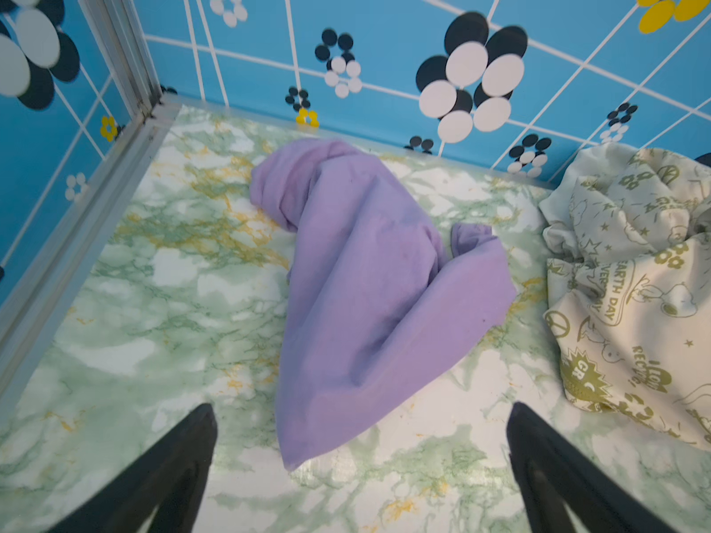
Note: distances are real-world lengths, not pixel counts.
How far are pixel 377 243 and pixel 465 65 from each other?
28.8cm

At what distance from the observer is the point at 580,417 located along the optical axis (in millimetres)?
344

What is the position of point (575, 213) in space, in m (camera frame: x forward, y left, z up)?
(0.408, -0.307, 0.069)

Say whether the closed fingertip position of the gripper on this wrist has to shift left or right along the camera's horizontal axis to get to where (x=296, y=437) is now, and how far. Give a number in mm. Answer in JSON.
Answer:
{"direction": "left", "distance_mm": 42}

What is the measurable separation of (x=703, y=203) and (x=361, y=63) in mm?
457

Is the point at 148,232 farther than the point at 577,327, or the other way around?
the point at 577,327

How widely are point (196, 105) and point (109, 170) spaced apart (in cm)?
14.7

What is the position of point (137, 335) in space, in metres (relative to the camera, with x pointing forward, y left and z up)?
(0.283, 0.200, -0.058)

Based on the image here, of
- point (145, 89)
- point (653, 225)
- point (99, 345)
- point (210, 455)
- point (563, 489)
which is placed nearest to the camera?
point (563, 489)

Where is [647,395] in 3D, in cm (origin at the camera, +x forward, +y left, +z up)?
(31.8, -30.8, -12.8)

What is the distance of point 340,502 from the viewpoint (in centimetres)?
26.4

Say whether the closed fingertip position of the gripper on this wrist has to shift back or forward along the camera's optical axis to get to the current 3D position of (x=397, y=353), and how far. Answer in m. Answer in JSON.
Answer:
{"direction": "forward", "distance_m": 0.161}

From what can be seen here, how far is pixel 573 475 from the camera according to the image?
6.9cm

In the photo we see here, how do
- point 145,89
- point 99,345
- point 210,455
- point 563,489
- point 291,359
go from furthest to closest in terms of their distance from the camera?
point 145,89 → point 99,345 → point 291,359 → point 210,455 → point 563,489

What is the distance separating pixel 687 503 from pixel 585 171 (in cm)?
40.7

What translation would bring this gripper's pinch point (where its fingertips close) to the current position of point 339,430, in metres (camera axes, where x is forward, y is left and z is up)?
(0.135, 0.012, -0.070)

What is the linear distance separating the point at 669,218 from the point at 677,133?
0.277 metres

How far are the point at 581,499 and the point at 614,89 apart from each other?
55.7cm

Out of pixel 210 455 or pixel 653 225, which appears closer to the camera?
pixel 210 455

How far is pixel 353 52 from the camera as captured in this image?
389mm

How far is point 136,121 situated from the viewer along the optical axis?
1.414 feet

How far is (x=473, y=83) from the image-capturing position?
417 millimetres

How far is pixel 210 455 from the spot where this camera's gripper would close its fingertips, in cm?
4.9

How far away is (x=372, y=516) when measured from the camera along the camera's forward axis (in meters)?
0.265

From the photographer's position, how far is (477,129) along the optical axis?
47.8 cm

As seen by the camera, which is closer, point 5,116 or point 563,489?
point 563,489

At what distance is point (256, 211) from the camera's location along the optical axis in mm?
369
